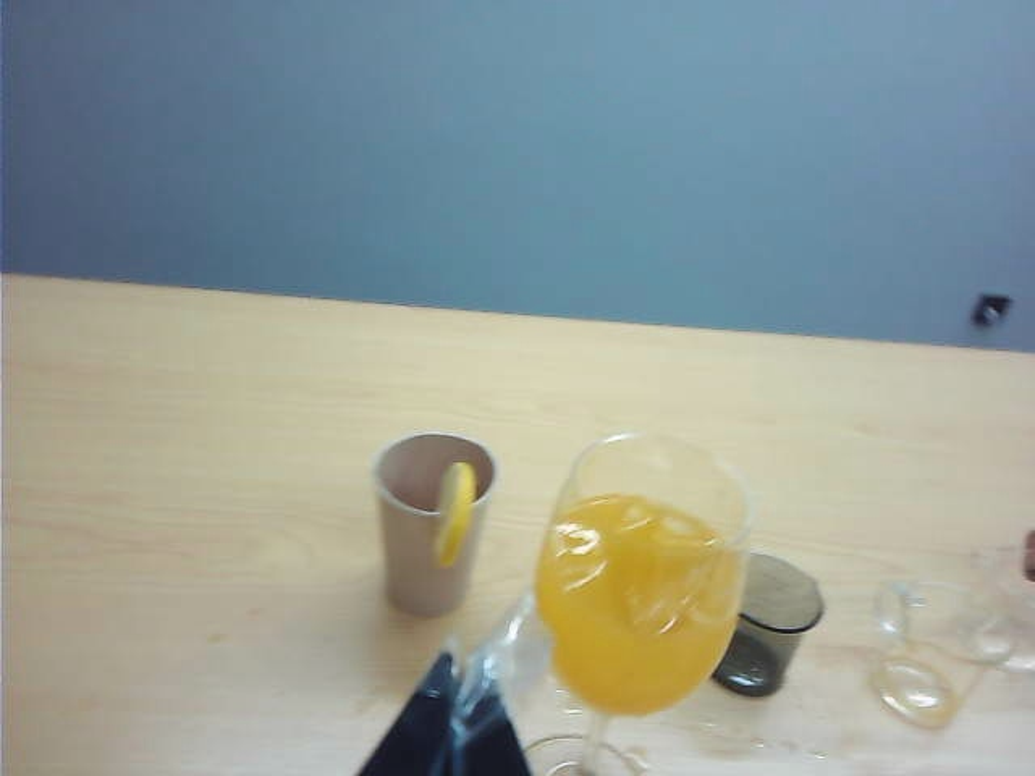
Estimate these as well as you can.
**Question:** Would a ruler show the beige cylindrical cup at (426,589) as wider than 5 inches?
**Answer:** no

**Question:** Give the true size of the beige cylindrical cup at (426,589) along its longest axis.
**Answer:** 10.7 centimeters

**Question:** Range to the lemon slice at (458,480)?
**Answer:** 37.3 centimeters

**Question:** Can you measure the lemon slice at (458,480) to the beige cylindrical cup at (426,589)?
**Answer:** 9.2 centimeters

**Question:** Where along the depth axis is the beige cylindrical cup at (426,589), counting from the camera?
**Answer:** 42.8 centimeters

